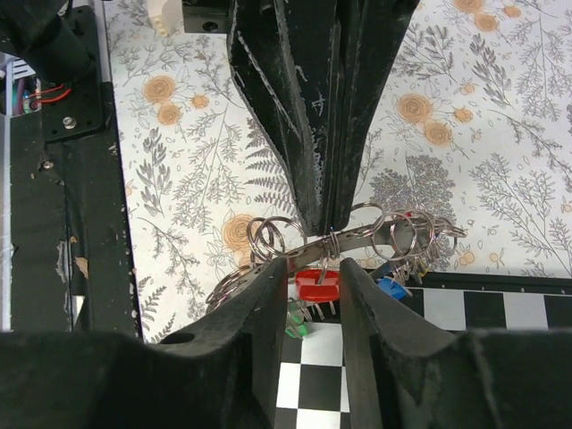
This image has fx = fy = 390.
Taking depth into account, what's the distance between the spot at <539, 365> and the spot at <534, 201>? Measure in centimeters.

About 42.0 cm.

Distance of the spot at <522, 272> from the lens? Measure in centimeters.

About 35.5 cm.

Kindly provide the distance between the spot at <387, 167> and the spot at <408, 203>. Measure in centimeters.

About 4.6 cm.

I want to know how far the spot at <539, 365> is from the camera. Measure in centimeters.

About 3.0 cm.

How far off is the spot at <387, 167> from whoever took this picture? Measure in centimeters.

About 40.9 cm.

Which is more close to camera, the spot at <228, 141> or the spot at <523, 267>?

The spot at <523, 267>.

